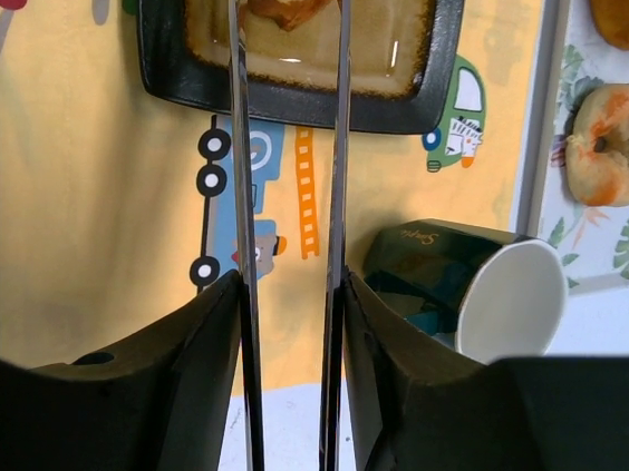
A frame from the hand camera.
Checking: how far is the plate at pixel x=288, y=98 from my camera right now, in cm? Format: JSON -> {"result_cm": 24.8}
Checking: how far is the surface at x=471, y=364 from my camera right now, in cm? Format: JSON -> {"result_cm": 7.4}
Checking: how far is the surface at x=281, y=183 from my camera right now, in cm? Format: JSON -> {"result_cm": 27.8}
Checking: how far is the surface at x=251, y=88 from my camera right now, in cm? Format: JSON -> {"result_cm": 23.8}
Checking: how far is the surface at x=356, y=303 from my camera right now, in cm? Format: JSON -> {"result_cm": 11.4}
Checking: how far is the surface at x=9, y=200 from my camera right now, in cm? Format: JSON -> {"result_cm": 21.6}
